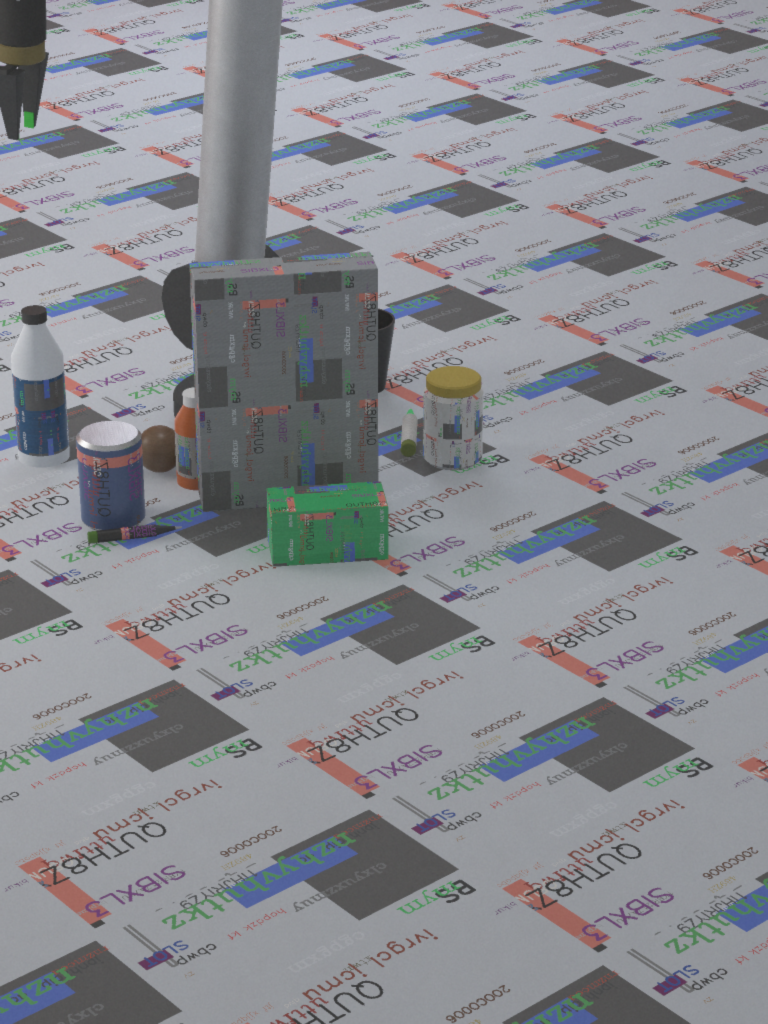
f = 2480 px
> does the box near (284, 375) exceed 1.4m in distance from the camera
Yes
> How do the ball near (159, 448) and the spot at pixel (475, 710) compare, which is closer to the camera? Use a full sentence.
Of the ball near (159, 448) and the spot at pixel (475, 710), the lower depth value goes to the spot at pixel (475, 710).
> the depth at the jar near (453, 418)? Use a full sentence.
The distance from the camera to the jar near (453, 418) is 2.94m.
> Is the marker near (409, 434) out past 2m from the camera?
Yes
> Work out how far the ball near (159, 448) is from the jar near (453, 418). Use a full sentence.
Taking depth into account, the ball near (159, 448) and the jar near (453, 418) are 0.35m apart.
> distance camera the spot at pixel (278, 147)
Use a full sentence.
The range from the camera to the spot at pixel (278, 147) is 4.03m.
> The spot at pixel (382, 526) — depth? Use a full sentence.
Seen from the camera, the spot at pixel (382, 526) lies at a depth of 2.76m.
